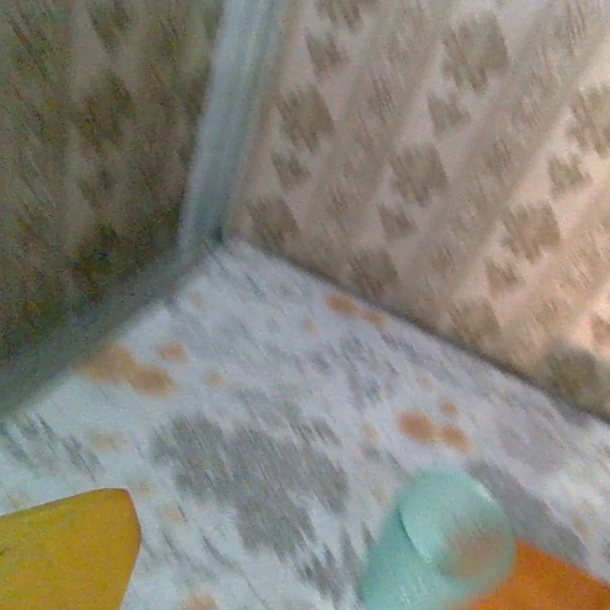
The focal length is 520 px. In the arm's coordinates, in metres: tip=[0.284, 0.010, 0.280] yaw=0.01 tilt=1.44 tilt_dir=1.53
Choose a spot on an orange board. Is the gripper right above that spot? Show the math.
Orange board: at (558, 601)
Going straight down, the gripper lands: below the image
Offset right in the image ≈ 0.239 m
Offset up in the image ≈ 0.145 m
Image right, in the arm's axes = (cos(yaw), sin(yaw)) = (cos(0.01), sin(0.01)) = (1.000, 0.010)
Image up, in the arm's axes = (-sin(yaw), cos(yaw)) = (-0.010, 1.000)
Move = offset right * image right + offset up * image up = 0.239 * (1.000, 0.010) + 0.145 * (-0.010, 1.000) = (0.238, 0.147) m
Goal = tip + move = (0.284, 0.010) + (0.238, 0.147) = (0.522, 0.157) m
Length of the move = sqrt(0.238^2 + 0.147^2) = 0.280 m
Lined up (within 0.02 m)? 0.280 >= 0.02, so no
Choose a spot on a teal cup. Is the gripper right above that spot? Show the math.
Teal cup: at (435, 547)
Going straight down, the gripper lands: below the image
Offset right in the image ≈ 0.120 m
Offset up in the image ≈ 0.143 m
Image right, in the arm's axes = (cos(yaw), sin(yaw)) = (cos(0.01), sin(0.01)) = (1.000, 0.010)
Image up, in the arm's axes = (-sin(yaw), cos(yaw)) = (-0.010, 1.000)
Move = offset right * image right + offset up * image up = 0.120 * (1.000, 0.010) + 0.143 * (-0.010, 1.000) = (0.119, 0.144) m
Goal = tip + move = (0.284, 0.010) + (0.119, 0.144) = (0.403, 0.154) m
Length of the move = sqrt(0.119^2 + 0.144^2) = 0.187 m
Lined up (within 0.02 m)? 0.187 >= 0.02, so no
